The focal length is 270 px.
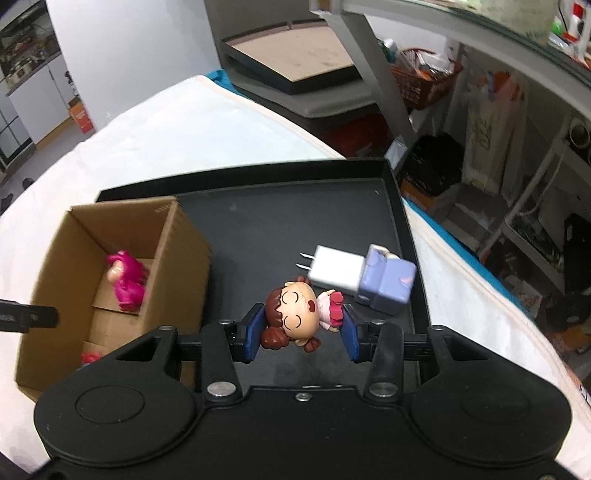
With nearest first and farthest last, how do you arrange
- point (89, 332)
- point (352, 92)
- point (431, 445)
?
point (431, 445)
point (89, 332)
point (352, 92)

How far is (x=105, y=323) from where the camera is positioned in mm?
247

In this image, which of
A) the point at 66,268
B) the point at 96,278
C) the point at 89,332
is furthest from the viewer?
the point at 96,278

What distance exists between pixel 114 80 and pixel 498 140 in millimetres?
1703

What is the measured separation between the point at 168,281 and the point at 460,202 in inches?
35.11

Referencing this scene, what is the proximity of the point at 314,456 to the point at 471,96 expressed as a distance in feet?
2.119

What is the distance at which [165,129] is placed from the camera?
1.553 feet

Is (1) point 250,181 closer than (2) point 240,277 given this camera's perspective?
No

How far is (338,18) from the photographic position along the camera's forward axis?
0.265 metres

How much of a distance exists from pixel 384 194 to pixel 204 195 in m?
0.232

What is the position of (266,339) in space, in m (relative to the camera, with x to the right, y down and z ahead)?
(-0.017, 0.045, 0.124)

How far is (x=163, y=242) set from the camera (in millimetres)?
192

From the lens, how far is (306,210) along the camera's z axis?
1.053 ft

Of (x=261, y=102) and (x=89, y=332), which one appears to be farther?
(x=261, y=102)

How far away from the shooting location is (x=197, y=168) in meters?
0.387

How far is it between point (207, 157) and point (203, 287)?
24.0cm

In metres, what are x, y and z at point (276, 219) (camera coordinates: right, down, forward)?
(-0.031, -0.029, 0.318)

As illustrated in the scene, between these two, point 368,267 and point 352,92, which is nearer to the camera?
point 368,267

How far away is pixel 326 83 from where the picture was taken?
0.543m

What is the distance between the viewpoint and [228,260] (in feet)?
0.966

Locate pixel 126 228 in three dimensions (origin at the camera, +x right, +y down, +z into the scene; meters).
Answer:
(-0.182, -0.016, 0.242)

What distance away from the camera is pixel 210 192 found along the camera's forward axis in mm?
347

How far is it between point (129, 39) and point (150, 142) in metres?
1.195
